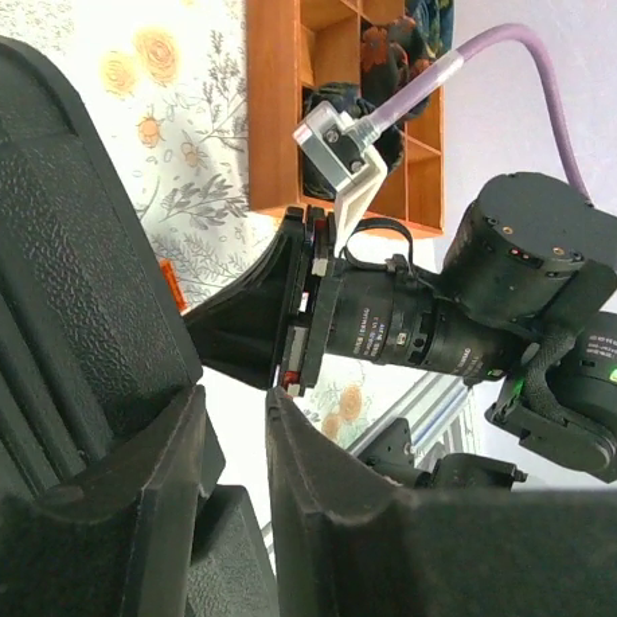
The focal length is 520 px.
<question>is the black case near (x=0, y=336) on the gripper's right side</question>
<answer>no</answer>
